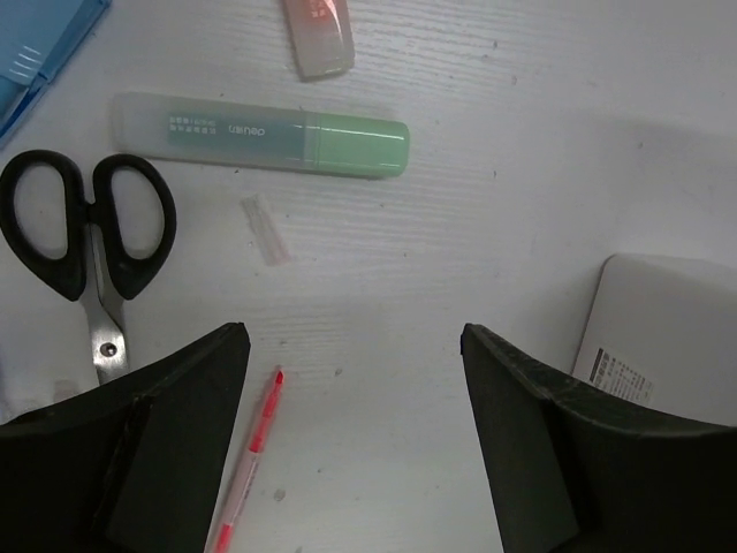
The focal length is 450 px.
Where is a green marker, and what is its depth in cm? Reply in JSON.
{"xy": [167, 127], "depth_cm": 17.4}
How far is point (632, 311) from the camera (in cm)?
23.8
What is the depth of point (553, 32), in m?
0.211
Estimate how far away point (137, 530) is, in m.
0.082
